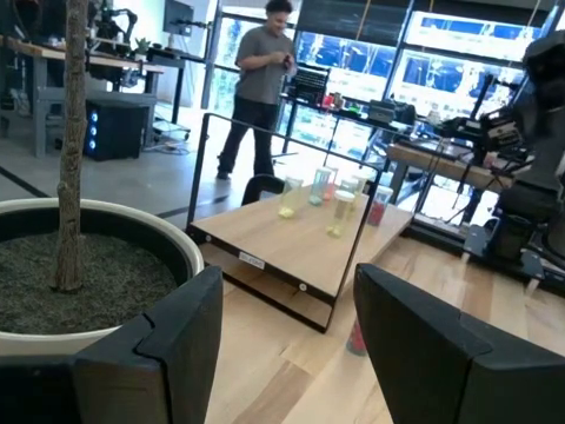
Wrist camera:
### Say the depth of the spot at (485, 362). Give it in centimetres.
Depth: 5.8 centimetres.

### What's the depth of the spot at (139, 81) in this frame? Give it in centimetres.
Roughly 352.5 centimetres from the viewpoint.

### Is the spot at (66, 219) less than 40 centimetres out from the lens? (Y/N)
Y

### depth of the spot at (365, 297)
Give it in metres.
Approximately 0.098 metres.

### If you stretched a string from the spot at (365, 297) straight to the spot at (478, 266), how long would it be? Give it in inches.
It comes to 27.3 inches.

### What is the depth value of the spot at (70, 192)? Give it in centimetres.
Estimated at 16.7 centimetres.

